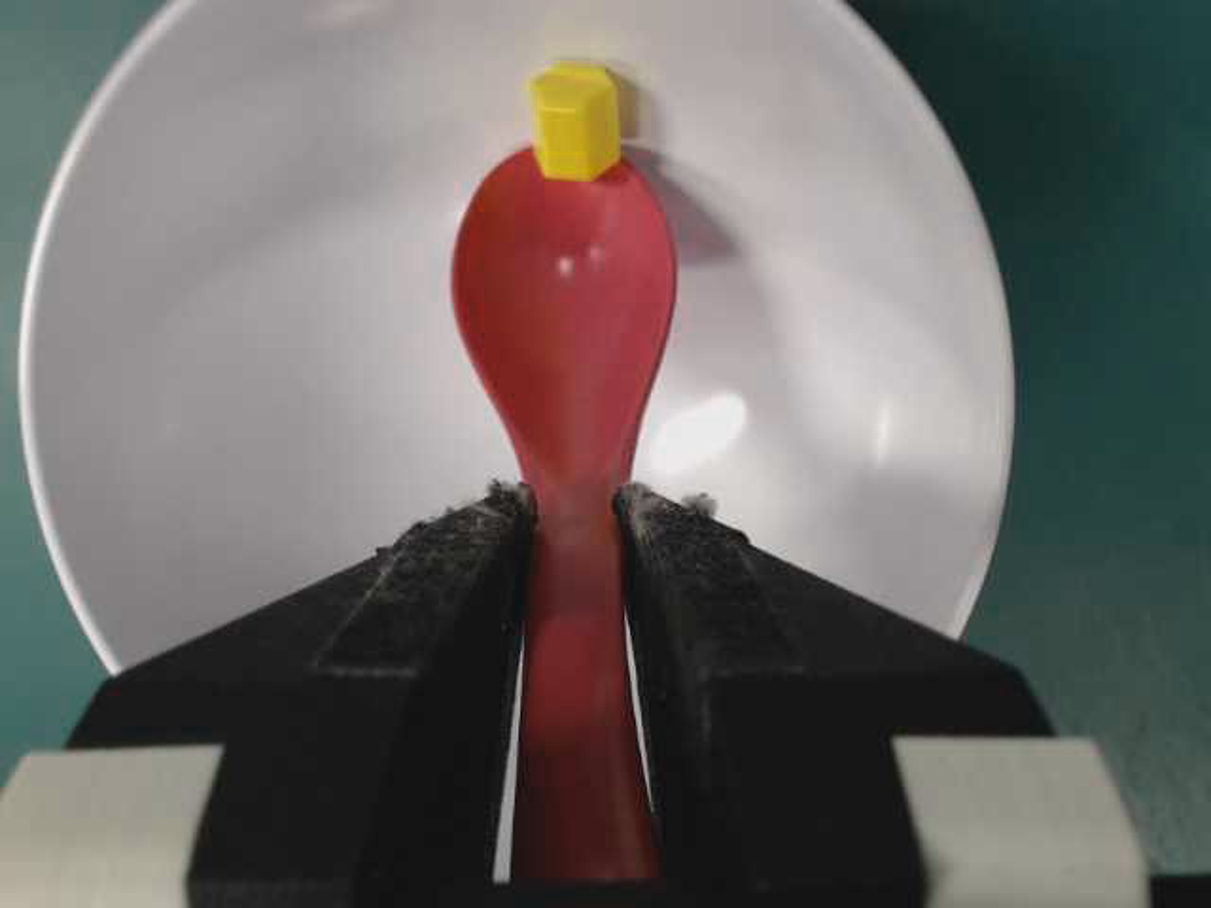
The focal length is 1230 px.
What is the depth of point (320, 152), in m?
0.215
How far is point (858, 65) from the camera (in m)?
0.171
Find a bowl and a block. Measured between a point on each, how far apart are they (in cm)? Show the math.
Bowl: pixel (228, 341), depth ≈ 22.3 cm
Block: pixel (572, 118), depth ≈ 18.7 cm
Offset in the image plane ≈ 7.0 cm
Depth offset = 22.3 − 18.7 = 3.6 cm
Distance = √(offset in the image plane² + depth offset²) = √(7.0² + 3.6²) = 7.9 cm
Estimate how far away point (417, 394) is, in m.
0.238
